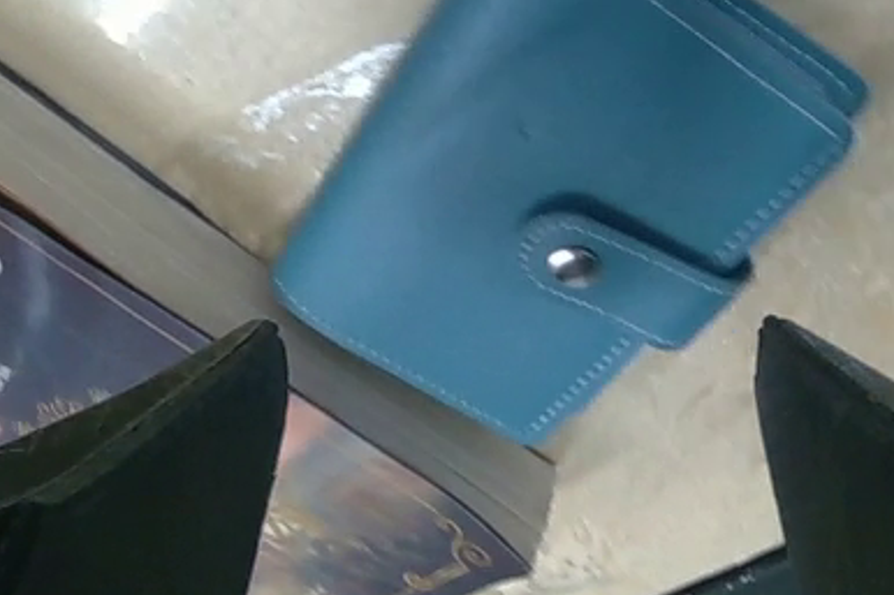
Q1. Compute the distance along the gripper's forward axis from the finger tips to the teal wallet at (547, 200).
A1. That'd be 0.033 m.

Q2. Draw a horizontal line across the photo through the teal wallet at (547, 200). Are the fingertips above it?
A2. No.

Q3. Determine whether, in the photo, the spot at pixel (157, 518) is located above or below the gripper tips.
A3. The spot at pixel (157, 518) appears below the gripper tips in the photo.

